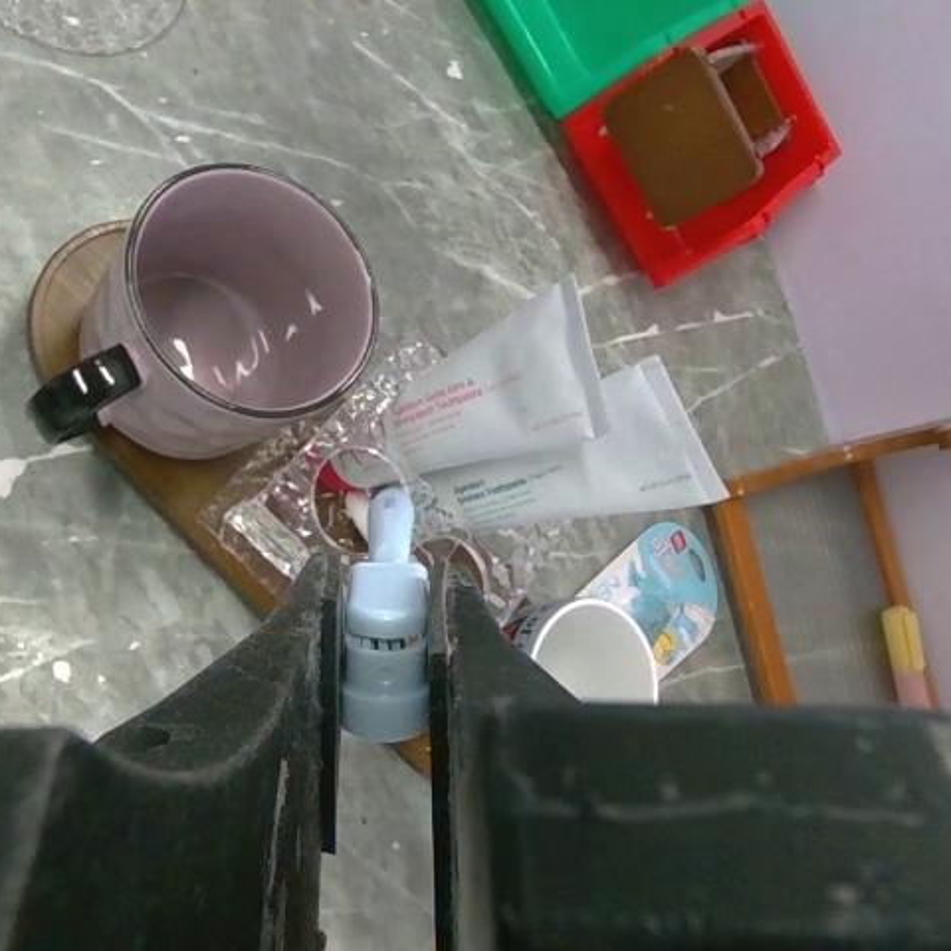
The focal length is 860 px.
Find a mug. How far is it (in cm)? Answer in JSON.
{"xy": [226, 337], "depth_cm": 36.1}
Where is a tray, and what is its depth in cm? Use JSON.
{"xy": [173, 484], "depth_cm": 34.5}
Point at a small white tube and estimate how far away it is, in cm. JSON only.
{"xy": [640, 470], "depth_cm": 27.2}
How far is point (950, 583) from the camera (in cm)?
61.9
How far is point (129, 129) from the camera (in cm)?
39.1
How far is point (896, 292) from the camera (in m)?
0.607
